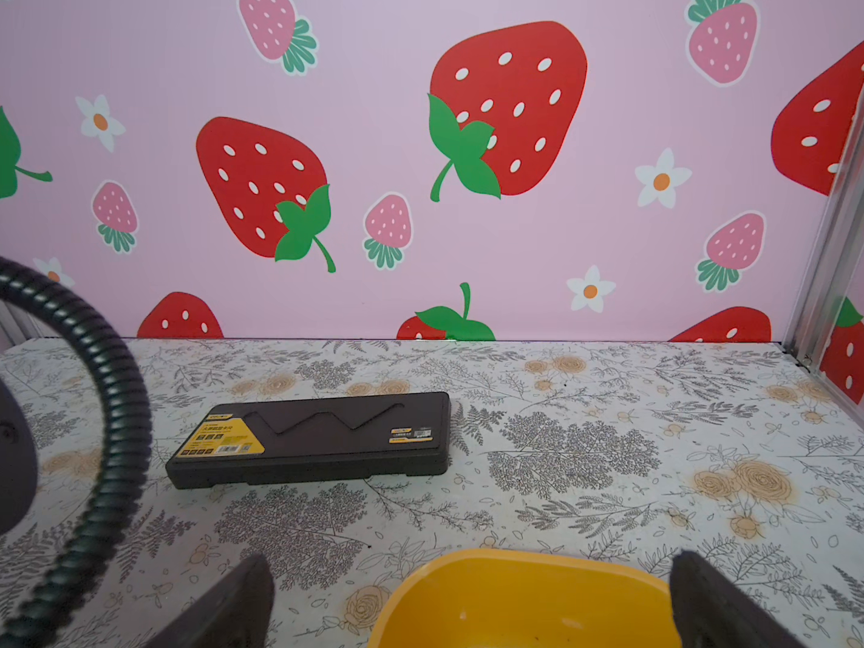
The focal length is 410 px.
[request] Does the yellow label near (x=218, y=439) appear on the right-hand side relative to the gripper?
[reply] no
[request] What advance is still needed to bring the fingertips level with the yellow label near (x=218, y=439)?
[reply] Approx. 24.1 centimetres.
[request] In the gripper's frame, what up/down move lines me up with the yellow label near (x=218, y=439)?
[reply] 15.6 centimetres down.
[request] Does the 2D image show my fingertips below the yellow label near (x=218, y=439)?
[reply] Yes.
